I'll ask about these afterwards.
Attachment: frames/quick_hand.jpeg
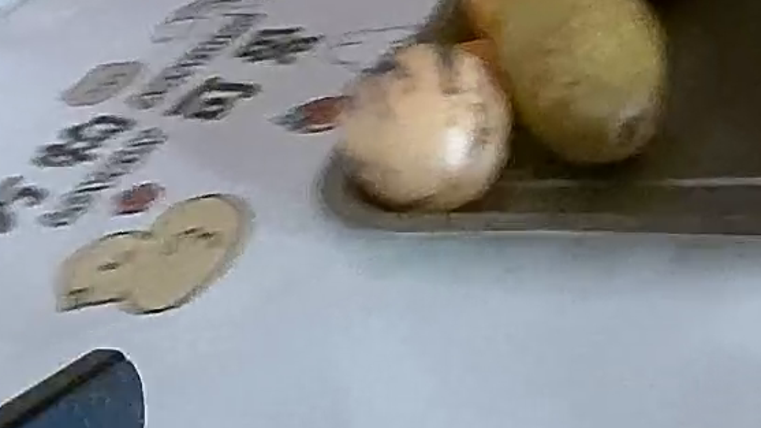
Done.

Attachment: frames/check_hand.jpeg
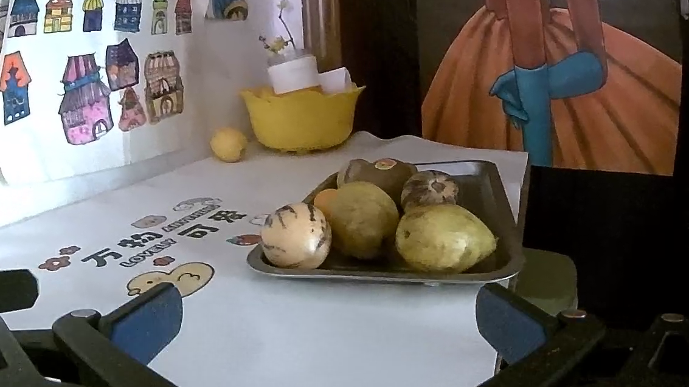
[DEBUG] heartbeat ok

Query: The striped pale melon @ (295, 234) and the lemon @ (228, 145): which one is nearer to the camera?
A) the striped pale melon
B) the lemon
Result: A
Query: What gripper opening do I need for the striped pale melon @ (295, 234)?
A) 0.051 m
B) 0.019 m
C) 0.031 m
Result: A
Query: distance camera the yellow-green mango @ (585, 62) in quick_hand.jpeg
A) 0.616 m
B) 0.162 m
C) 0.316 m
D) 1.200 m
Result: C
